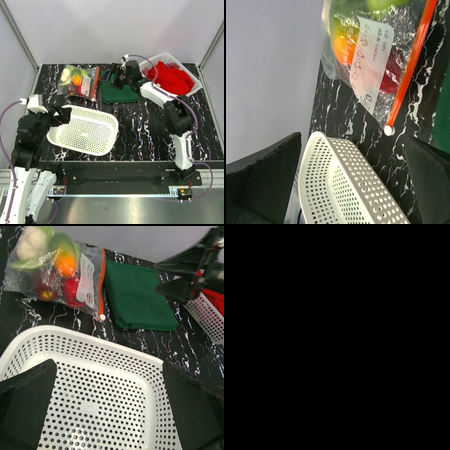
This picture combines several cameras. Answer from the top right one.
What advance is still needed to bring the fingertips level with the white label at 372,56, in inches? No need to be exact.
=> The remaining forward travel before the fingers are even with the white label at 372,56 is 6 in.
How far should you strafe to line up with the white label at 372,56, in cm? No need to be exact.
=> In the left-right direction, the white label at 372,56 is displaced from the claw by 3 cm right.
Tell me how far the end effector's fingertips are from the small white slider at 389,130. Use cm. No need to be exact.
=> The distance from the fingertips to the small white slider at 389,130 is 14 cm.
